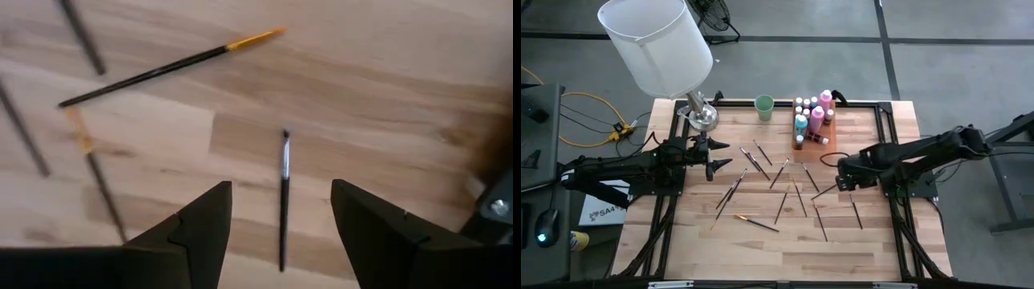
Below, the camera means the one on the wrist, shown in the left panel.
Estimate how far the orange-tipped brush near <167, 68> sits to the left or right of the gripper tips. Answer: left by 7.0 centimeters
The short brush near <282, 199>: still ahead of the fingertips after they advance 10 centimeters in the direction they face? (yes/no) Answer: no
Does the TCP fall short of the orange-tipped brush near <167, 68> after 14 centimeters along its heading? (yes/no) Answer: no
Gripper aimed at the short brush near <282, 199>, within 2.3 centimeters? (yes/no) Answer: no
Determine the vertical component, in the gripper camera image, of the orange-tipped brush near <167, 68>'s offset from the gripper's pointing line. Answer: up by 4.3 centimeters
